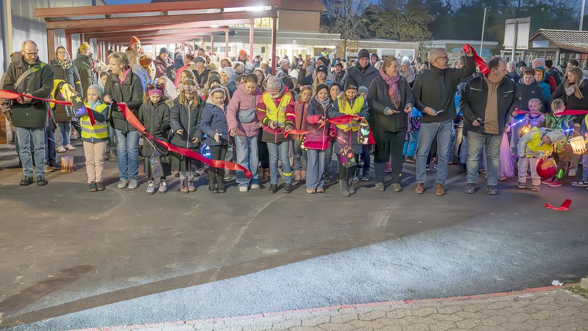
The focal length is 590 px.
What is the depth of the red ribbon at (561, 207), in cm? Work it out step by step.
Edge pixels: (544, 207), (571, 201)
Physical size ≈ 39.9 cm
Size in the image = √((571 - 544)² + (207 - 201)²) = 28 px
Depth = focal length · physical size / size in the image = 590 · 39.9 / 28 = 840.8 cm
